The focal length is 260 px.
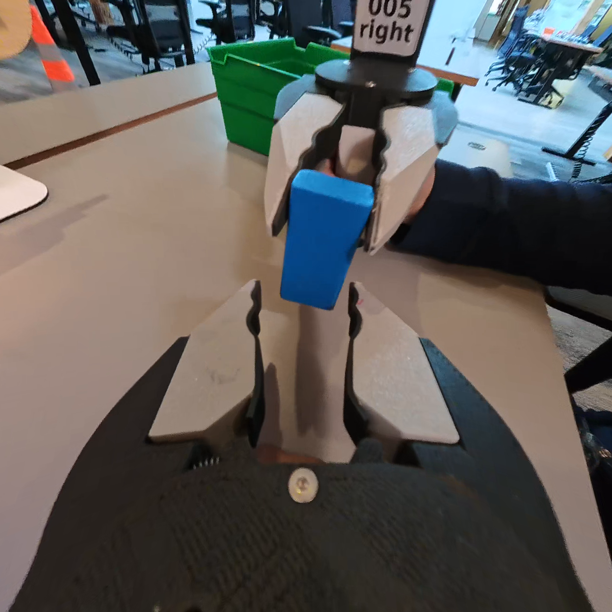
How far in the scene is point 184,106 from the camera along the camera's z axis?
46.7cm

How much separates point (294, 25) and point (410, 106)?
86.54 inches

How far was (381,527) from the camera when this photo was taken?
0.146ft

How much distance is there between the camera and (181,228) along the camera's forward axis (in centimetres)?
26.3

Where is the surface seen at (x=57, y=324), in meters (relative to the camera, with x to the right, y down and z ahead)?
(-0.179, 0.013, 0.184)

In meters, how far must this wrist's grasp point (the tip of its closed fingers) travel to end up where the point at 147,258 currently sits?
0.17

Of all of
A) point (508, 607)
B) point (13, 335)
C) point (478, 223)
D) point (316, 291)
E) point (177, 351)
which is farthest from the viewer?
point (478, 223)

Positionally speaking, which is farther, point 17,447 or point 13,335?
point 13,335

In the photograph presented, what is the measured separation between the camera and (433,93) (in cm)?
15.0

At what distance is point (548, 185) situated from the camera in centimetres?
24.9

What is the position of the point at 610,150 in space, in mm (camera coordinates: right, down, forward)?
(3457, -1766, 2917)

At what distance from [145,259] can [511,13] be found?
8206 millimetres

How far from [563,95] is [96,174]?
7026 mm

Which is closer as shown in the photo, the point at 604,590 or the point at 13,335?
the point at 604,590

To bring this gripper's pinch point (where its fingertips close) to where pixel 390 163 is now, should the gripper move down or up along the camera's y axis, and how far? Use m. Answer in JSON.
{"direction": "up", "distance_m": 0.043}

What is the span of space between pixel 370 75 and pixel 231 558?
217 mm

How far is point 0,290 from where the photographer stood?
7.65 inches

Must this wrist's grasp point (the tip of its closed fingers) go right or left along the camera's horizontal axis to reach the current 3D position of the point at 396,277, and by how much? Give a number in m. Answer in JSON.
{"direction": "right", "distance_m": 0.092}

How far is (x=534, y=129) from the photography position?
11.190ft

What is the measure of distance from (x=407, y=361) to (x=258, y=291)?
0.08m

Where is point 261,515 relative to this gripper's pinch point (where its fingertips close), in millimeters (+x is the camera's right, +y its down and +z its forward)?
(-7, 52, -107)

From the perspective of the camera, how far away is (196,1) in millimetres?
3680

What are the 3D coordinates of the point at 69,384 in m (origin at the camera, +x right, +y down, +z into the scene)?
(-0.149, 0.049, 0.162)

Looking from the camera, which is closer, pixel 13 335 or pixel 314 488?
pixel 314 488

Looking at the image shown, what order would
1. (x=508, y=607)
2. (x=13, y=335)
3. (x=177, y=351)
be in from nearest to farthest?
(x=508, y=607) → (x=177, y=351) → (x=13, y=335)

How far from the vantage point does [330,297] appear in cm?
12.5

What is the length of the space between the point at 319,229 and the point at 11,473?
198 mm
